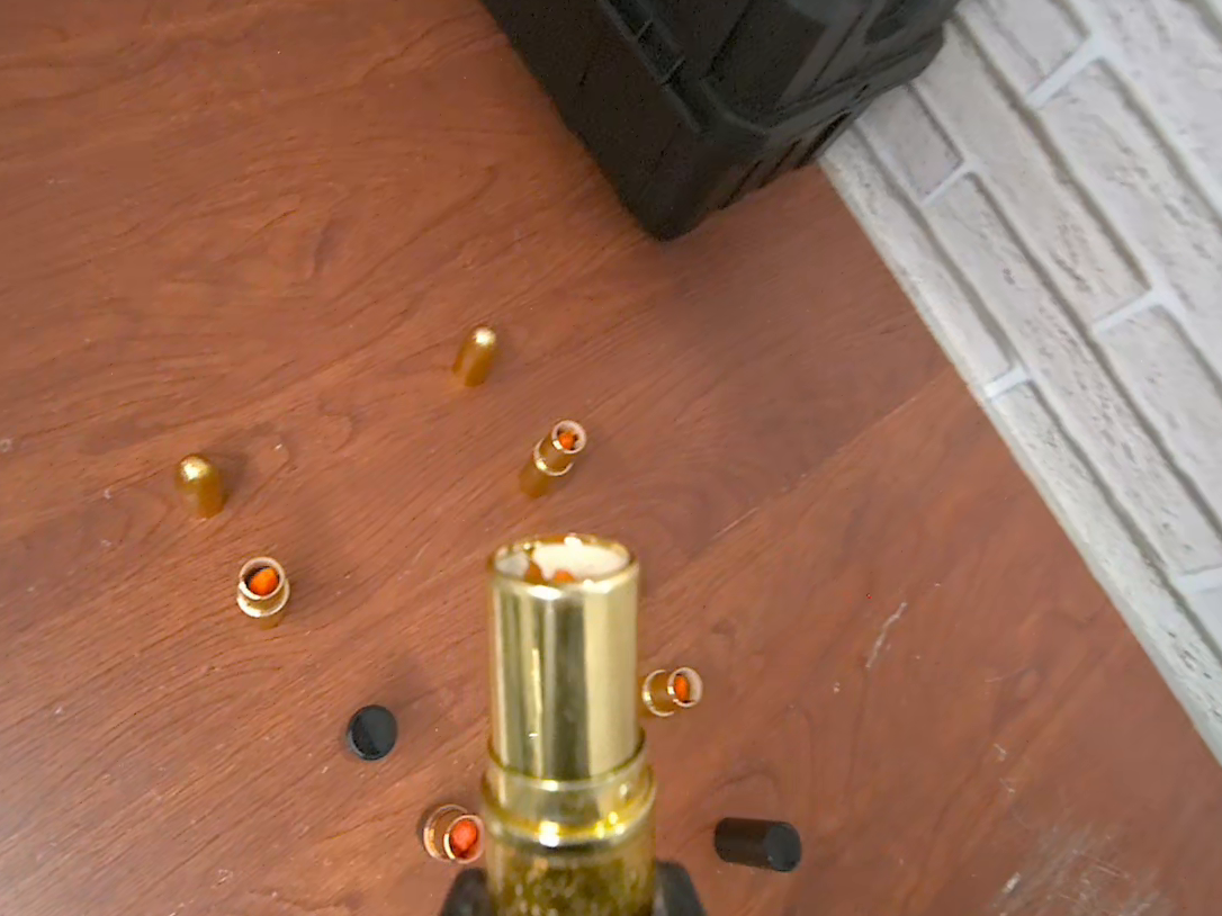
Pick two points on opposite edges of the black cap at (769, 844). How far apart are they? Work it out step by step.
True size: about 4.4 cm
Edges: (714, 834), (801, 851)
Size in pixels = sqrt((801 - 714)^2 + (851 - 834)^2) = 89 px
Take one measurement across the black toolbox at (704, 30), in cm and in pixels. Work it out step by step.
True size: about 26.5 cm
Edges: (503, 30), (942, 30)
Size in pixels = 942 - 503 = 439 px
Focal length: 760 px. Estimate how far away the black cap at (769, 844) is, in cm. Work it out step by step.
Depth = focal length * true size / size in pixels = 760 * 4.4 / 89 = 37.6 cm
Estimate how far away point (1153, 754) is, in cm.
49.3
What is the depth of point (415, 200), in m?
0.437
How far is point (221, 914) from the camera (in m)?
0.304
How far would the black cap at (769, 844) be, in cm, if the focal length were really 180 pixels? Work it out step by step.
Depth = focal length * true size / size in pixels = 180 * 4.4 / 89 = 8.9 cm
